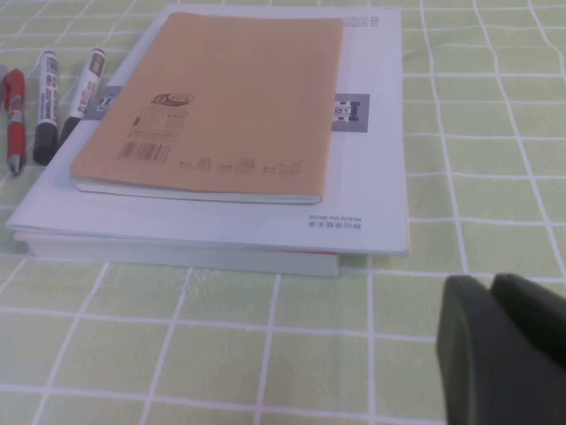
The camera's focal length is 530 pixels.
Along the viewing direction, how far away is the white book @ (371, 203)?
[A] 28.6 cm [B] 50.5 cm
[A] 28.6 cm
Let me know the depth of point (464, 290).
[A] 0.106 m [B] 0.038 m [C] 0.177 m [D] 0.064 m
[A] 0.106 m
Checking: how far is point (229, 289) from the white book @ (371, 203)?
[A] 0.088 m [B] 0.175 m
[A] 0.088 m
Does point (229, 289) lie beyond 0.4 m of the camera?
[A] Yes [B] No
[B] No
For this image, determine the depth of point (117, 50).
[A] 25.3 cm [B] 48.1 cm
[B] 48.1 cm
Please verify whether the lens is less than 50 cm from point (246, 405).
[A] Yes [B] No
[A] Yes
